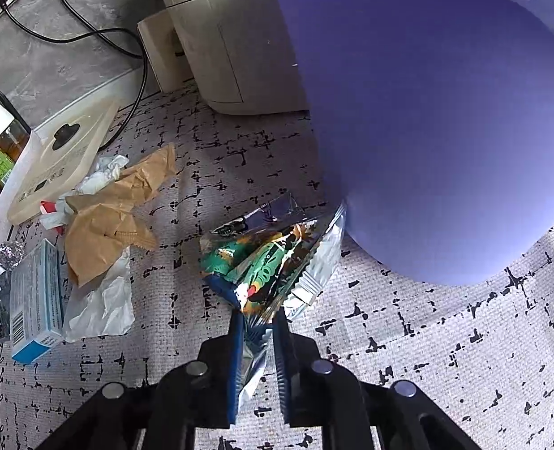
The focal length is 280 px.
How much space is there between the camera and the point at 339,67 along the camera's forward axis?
6.9 cm

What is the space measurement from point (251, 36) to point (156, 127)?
177mm

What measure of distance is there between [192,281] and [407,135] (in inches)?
5.92

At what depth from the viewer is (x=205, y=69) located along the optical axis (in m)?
0.22

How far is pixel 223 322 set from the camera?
15.2 centimetres

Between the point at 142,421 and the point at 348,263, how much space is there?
13.5 centimetres

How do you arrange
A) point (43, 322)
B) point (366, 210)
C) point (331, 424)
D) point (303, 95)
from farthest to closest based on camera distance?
1. point (303, 95)
2. point (43, 322)
3. point (366, 210)
4. point (331, 424)

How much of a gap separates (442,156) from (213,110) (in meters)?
0.28

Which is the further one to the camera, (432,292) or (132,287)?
(132,287)

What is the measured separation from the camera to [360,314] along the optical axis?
14.1cm

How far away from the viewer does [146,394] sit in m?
0.06

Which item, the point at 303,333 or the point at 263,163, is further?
the point at 263,163

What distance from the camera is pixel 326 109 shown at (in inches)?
3.78

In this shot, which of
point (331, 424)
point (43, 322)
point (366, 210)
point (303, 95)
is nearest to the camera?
point (331, 424)

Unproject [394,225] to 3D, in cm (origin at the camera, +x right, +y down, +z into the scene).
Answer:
(5.1, 0.0, 11.2)

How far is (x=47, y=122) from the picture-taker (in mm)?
358

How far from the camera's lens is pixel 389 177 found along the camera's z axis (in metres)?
0.09

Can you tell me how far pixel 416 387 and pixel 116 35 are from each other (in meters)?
0.51

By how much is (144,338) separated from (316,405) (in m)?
0.13

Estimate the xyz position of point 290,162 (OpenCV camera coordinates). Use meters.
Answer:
(0.011, -0.050, 0.218)

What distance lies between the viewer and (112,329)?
14.8cm

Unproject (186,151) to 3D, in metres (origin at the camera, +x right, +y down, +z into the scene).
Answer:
(-0.086, -0.073, 0.252)

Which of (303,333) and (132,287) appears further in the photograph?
(132,287)
